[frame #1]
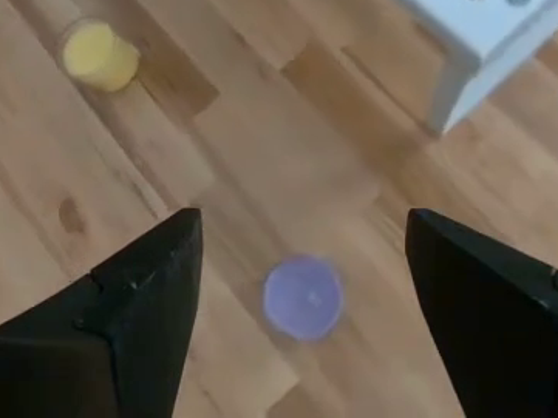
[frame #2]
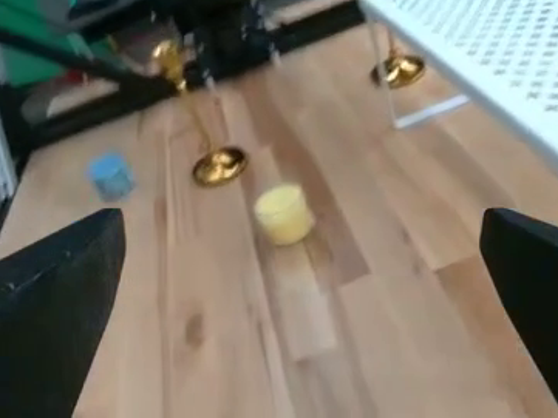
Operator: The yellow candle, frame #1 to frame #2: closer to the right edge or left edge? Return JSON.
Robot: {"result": "right edge"}
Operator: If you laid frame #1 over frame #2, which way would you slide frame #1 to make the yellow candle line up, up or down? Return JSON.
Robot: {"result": "down"}
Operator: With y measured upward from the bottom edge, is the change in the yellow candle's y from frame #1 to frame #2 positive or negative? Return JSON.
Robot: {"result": "negative"}
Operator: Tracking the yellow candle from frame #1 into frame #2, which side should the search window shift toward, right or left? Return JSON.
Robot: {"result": "right"}
